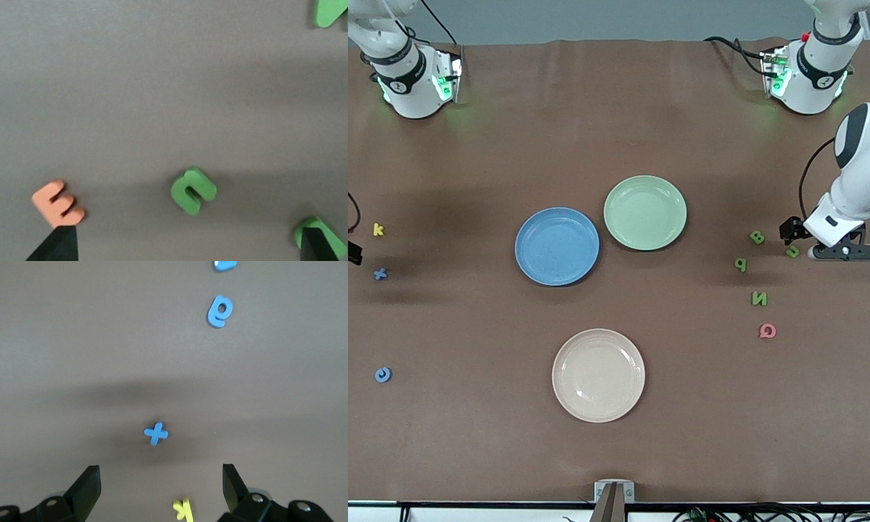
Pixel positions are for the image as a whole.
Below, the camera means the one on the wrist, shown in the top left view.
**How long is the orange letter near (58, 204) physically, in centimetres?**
Roughly 3.2 centimetres at its longest.

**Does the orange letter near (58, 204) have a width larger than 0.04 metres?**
no

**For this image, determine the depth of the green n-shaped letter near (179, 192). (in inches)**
Maybe 9.5 inches.

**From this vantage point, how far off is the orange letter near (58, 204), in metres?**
Somewhere near 0.243 metres.

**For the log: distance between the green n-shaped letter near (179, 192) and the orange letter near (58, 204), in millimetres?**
The distance is about 79 millimetres.

